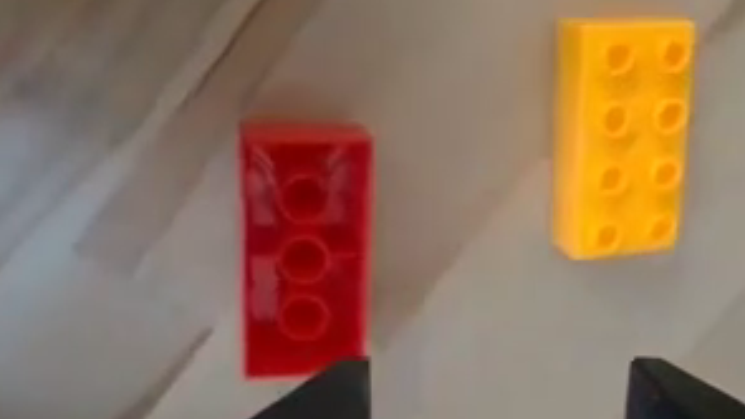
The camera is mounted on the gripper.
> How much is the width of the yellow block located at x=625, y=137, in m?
approx. 0.037 meters
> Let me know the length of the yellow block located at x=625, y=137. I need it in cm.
approx. 6.5 centimeters
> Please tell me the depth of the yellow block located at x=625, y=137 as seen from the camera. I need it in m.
approx. 0.226 meters
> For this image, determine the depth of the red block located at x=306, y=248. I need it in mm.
approx. 214 millimeters
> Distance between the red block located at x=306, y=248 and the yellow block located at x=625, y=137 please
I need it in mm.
approx. 92 millimeters
